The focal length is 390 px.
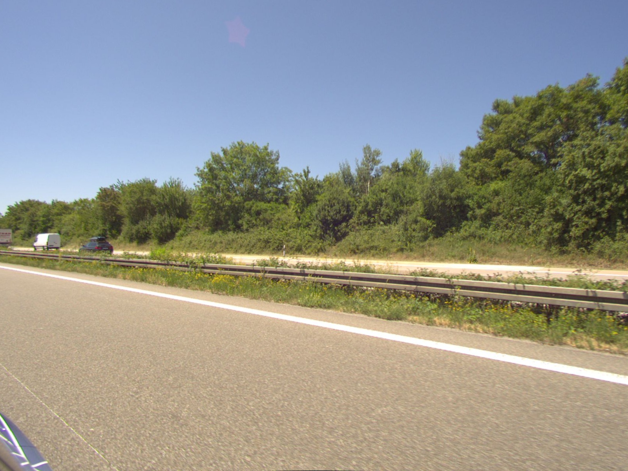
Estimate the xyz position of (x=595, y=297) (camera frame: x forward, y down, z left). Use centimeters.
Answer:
(616, 95, -446)

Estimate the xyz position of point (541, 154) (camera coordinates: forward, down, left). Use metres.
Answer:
(35.69, -7.26, -20.90)

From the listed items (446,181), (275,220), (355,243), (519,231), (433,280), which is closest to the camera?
(433,280)

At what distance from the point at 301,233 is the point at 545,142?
23.0 meters

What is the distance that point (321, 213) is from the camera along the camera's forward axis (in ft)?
127

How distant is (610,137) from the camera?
2594cm

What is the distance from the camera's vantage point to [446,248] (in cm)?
3028

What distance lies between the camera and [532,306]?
24.7ft

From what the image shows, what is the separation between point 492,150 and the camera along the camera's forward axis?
113 ft

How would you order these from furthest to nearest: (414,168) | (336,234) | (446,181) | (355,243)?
(414,168) → (336,234) → (355,243) → (446,181)

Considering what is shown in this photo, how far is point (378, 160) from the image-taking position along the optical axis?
4395 cm

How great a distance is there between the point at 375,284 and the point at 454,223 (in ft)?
81.9

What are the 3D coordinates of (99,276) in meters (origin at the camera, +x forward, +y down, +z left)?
(16.58, 1.69, 9.02)

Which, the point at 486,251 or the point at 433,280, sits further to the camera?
the point at 486,251

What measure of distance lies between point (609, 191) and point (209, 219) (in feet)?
144

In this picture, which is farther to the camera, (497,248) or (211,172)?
(211,172)

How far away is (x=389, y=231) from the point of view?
3522 centimetres

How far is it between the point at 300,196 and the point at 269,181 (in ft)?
37.6

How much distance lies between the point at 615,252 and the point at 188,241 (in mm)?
47286

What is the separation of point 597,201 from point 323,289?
23.1 meters

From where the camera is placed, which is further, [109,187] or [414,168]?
[109,187]

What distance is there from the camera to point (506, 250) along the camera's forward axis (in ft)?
89.8

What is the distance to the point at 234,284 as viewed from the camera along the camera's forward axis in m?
11.1
